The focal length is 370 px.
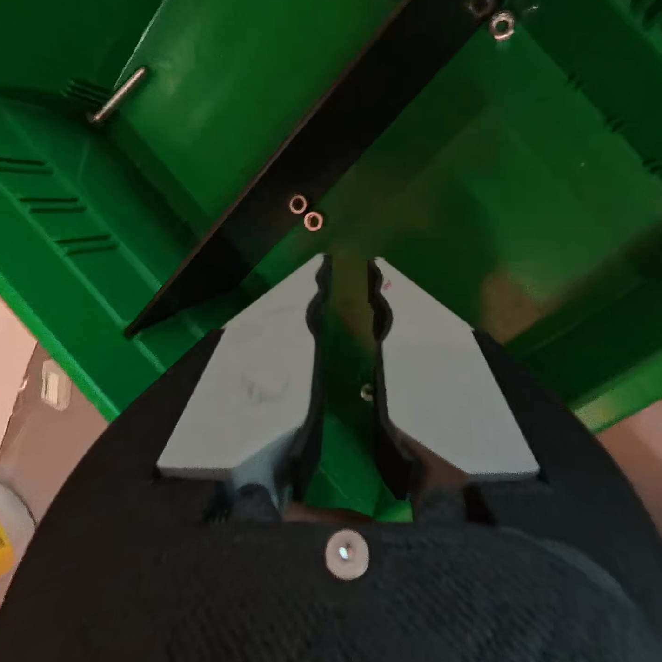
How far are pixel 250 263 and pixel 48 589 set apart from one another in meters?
0.158

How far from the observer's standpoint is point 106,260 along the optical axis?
170mm

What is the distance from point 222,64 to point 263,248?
0.321 ft

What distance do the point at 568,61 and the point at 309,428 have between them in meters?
0.167

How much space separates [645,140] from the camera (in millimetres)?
131

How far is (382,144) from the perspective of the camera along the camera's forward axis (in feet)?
0.561

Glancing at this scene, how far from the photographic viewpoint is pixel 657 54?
0.316 feet

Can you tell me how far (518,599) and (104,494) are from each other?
0.202 ft

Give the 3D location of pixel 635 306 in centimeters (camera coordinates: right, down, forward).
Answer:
(12.7, -1.1, 14.9)

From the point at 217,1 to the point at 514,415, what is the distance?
0.748 ft

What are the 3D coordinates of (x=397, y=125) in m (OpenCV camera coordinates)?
(0.032, -0.098, 0.166)

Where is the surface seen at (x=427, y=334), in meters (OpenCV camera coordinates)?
(0.024, 0.000, 0.093)

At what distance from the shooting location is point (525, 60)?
0.467 feet

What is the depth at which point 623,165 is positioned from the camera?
0.472ft

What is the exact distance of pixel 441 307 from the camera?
0.101m

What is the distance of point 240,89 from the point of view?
18.5 cm

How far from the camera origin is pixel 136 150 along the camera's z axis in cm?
21.5

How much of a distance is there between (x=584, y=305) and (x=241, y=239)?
15.8 cm
